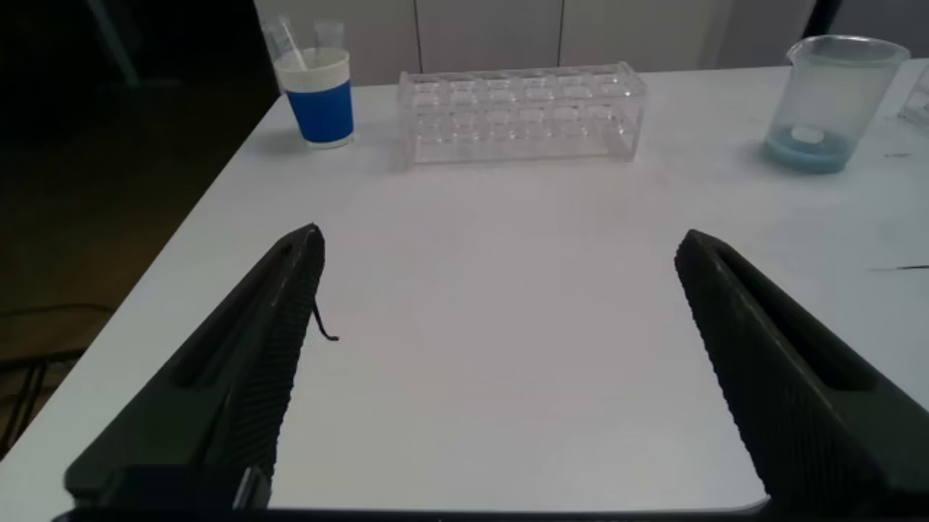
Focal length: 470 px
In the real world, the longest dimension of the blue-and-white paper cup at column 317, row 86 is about 10.4 cm.
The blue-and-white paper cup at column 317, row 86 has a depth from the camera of 48.1 cm.
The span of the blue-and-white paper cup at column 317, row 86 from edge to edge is 6.3 cm.
